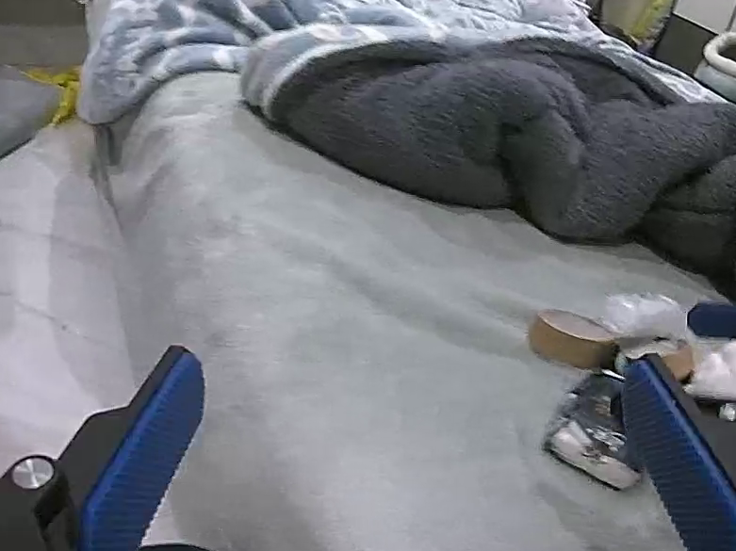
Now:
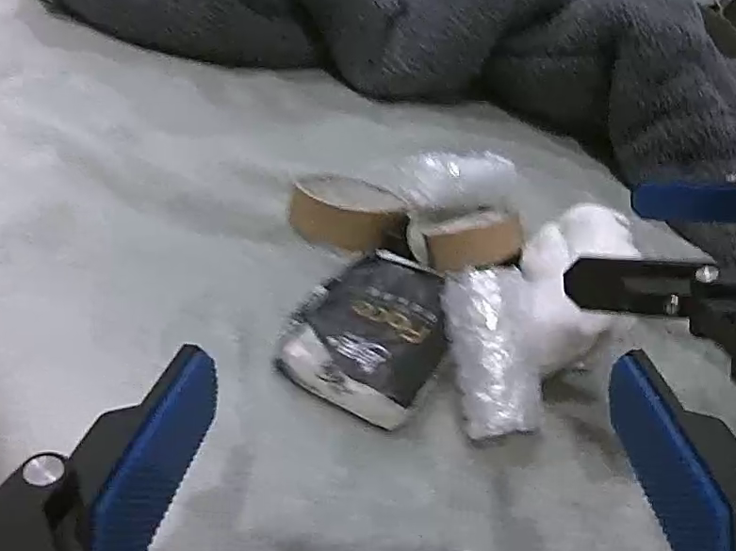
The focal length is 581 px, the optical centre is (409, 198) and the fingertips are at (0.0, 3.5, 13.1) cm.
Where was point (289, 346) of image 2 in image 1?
[559, 434]
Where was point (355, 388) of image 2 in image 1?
[607, 461]
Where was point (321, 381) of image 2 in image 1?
[584, 457]
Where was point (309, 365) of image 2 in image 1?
[574, 447]
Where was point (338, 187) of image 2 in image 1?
[565, 320]
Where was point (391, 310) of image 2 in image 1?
[620, 410]
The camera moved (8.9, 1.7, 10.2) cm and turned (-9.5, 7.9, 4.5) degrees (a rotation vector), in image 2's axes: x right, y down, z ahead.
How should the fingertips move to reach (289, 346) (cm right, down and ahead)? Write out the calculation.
Same point in image 1: (559, 434)
Lens distortion: too large to triangulate
Depth ≈ 20.2 cm
Right of the camera ≈ -4.3 cm
Down from the camera ≈ 5.4 cm
Offset = (right, down, depth) − fingertips = (-4.3, 5.4, 20.2) − (0.0, 3.5, 13.1) = (-4.3, 1.9, 7.1) cm
Would closing now pinch that exact spot? no
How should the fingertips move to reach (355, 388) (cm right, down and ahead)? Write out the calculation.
Same point in image 1: (607, 461)
Lens distortion: too large to triangulate
Depth ≈ 19.0 cm
Right of the camera ≈ -1.8 cm
Down from the camera ≈ 6.5 cm
Offset = (right, down, depth) − fingertips = (-1.8, 6.5, 19.0) − (0.0, 3.5, 13.1) = (-1.8, 3.0, 5.9) cm
Would closing now pinch that exact spot? no
